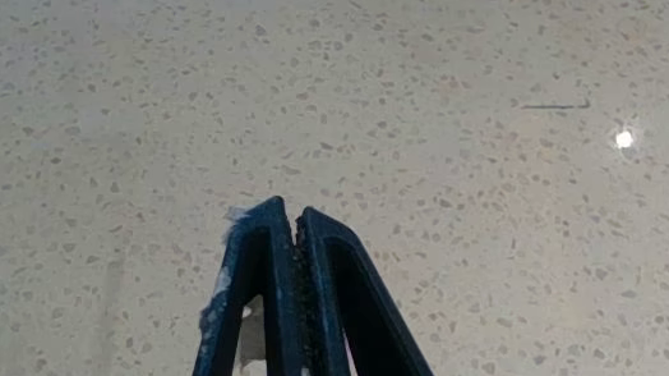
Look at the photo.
**Question:** Camera-wise, the spot at pixel column 367, row 184 or the spot at pixel column 309, row 4, which is closer? Answer in a sentence.
**Answer:** Between the spot at pixel column 367, row 184 and the spot at pixel column 309, row 4, the one closer to the camera is the spot at pixel column 367, row 184.

**Question:** in the picture how much farther away the spot at pixel column 72, row 22 is than the spot at pixel column 564, row 347
Measure in cm. Answer in a sentence.
**Answer:** With the spot at pixel column 564, row 347 set to zero depth, the spot at pixel column 72, row 22 sits at 5.5 centimeters.

**Question:** How far away from the viewer does the spot at pixel column 655, row 65 sit (cm)? Answer in a sentence.
**Answer:** The distance from the camera to the spot at pixel column 655, row 65 is 34.5 centimeters.

**Question:** For this image, determine the depth of the spot at pixel column 147, row 35. Measure in cm. Answer in a sentence.
**Answer:** In this image, the depth of the spot at pixel column 147, row 35 is roughly 32.7 centimeters.

**Question:** Quick sanity check: the spot at pixel column 107, row 287 more than 20 centimeters out from the camera? Answer yes or no.
**Answer:** Yes.

